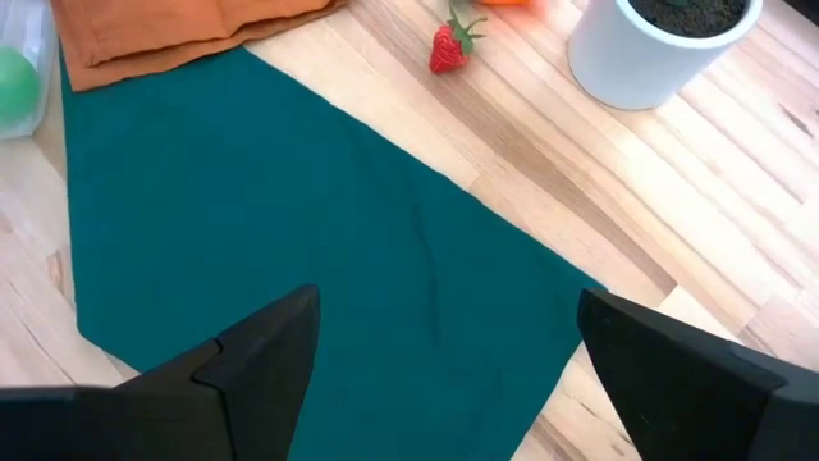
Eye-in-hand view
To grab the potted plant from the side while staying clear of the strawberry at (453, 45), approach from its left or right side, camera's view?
Right

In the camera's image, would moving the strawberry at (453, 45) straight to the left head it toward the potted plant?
No

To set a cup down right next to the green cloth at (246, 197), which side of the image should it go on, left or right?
Left

